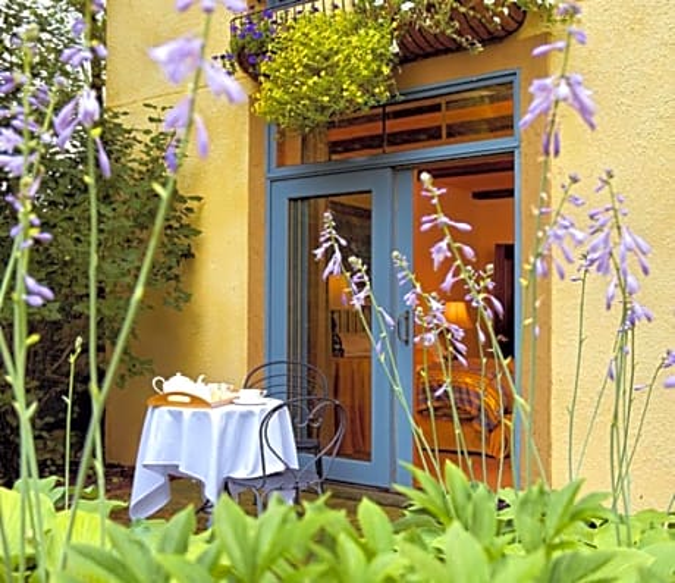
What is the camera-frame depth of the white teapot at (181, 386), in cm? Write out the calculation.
Opposite edges: (151, 381), (209, 388)
Actual span across the line of sight ≈ 27.5 cm
Apparent span = √((209 - 151)² + (388 - 381)²) = 58 px
Focal length ≈ 820 px
Distance = focal length × actual span / apparent span = 820 × 27.5 / 58 = 388.8 cm
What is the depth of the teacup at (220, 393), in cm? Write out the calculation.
Opposite edges: (209, 392), (236, 392)
Actual span across the line of sight ≈ 13.1 cm
Apparent span = 236 - 209 = 27 px
Distance = focal length × actual span / apparent span = 820 × 13.1 / 27 = 397.9 cm
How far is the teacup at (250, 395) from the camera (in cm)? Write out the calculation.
Opposite edges: (235, 398), (265, 399)
Actual span across the line of sight ≈ 14.7 cm
Apparent span = √((265 - 235)² + (399 - 398)²) = 30 px
Distance = focal length × actual span / apparent span = 820 × 14.7 / 30 = 401.8 cm
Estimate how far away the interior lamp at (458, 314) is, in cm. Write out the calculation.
Opposite edges: (459, 301), (460, 327)
Actual span across the line of sight ≈ 25.4 cm
Apparent span = √((460 - 459)² + (327 - 301)²) = 26 px
Distance = focal length × actual span / apparent span = 820 × 25.4 / 26 = 801.1 cm
